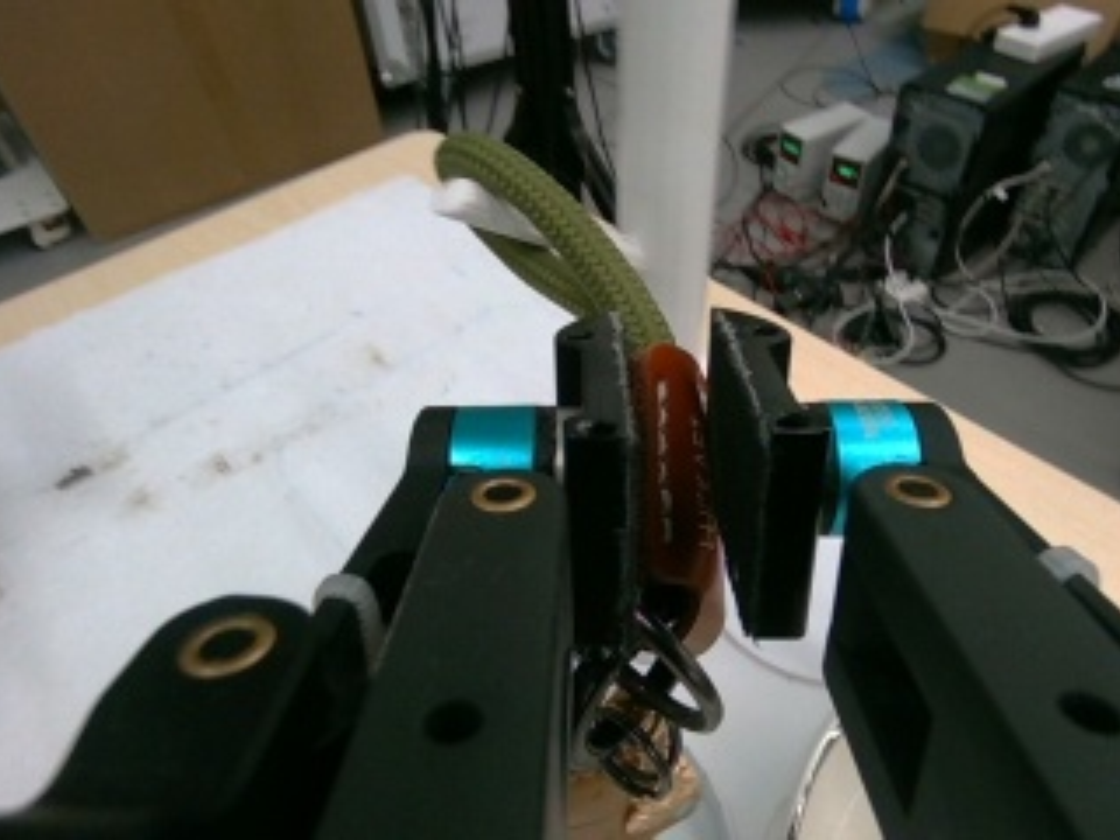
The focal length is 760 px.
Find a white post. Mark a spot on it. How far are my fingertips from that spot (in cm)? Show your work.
Where the fingertips would meet: at (664, 463), depth ~ 11.2 cm
White post: at (670, 159), depth ~ 15.0 cm
Forward = object depth - fingertip depth = 15.0 - 11.2 = 3.8 cm
Right of the fingertips ~ 0.4 cm
Down from the fingertips ~ -5.8 cm
Straight-line distance = sqrt(forward**2 + right**2 + down**2) = sqrt(3.8**2 + 0.4**2 + (-5.8)**2) = 6.9 cm
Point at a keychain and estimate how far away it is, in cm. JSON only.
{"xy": [670, 474], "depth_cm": 11.0}
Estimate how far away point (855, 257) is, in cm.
158.9
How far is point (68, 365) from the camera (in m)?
0.43
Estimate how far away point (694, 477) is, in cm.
11.0
